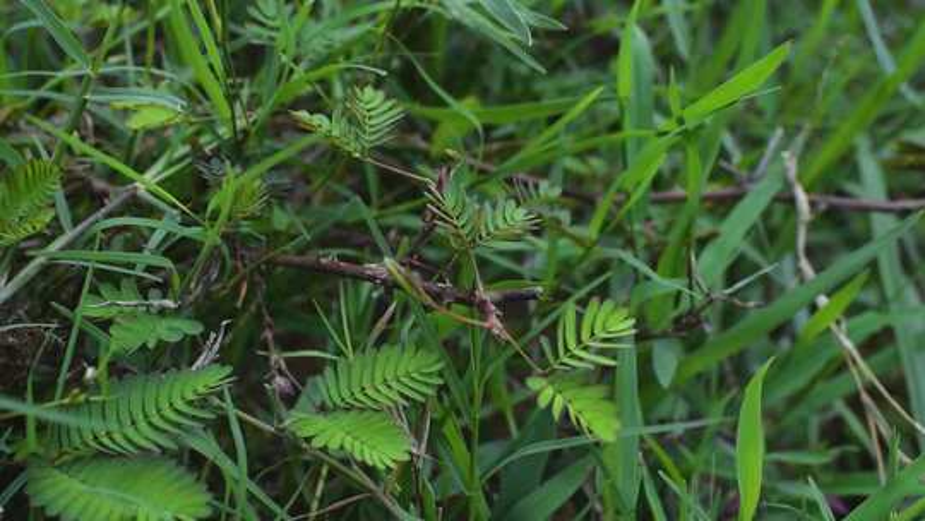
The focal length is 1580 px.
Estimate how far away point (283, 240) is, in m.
0.41
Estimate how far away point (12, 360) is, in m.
0.36
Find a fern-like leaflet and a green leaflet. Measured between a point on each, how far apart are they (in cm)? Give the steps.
Fern-like leaflet: at (139, 413), depth: about 34.5 cm
Green leaflet: at (357, 436), depth: about 34.7 cm
Difference across the image: about 4.8 cm
Depth difference = 34.7 - 34.5 = 0.2 cm
Distance = sqrt(difference across the image^2 + depth difference^2) = sqrt(4.8^2 + 0.2^2) = 4.8 cm
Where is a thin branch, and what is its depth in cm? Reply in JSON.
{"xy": [389, 283], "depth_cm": 36.9}
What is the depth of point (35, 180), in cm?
36.0
